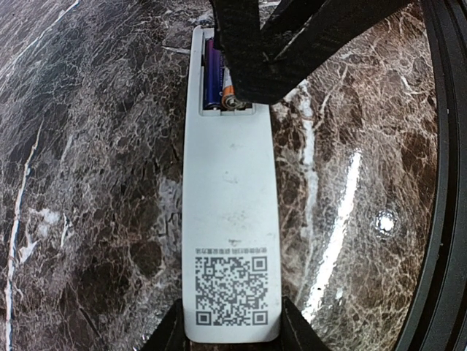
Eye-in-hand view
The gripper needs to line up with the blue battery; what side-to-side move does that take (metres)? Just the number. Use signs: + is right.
-0.010

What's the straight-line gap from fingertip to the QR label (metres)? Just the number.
0.021

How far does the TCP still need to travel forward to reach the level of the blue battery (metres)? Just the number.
0.064

